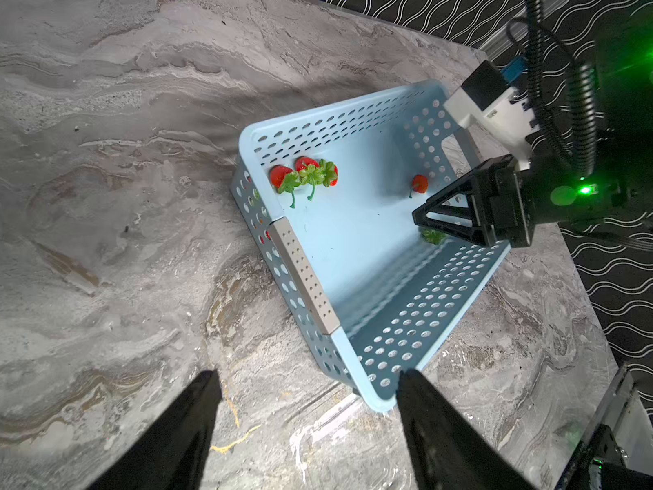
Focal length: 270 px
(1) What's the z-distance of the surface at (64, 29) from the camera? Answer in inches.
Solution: 8.3 inches, roughly.
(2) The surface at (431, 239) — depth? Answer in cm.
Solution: Depth: 38.9 centimetres.
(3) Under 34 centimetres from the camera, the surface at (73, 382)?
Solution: Yes.
